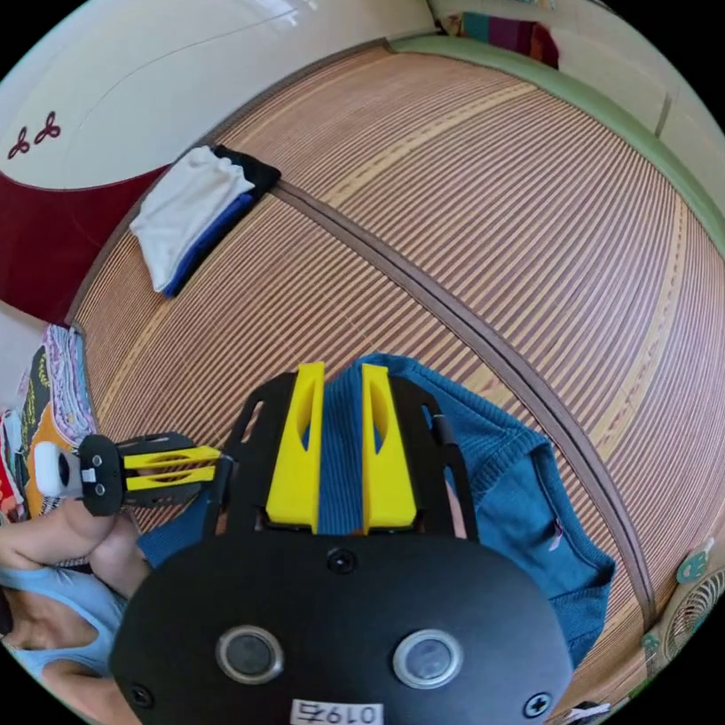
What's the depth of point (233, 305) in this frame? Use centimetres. About 38.6 centimeters.
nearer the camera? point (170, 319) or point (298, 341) Point (298, 341).
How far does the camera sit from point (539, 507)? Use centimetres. About 22.8 centimeters.
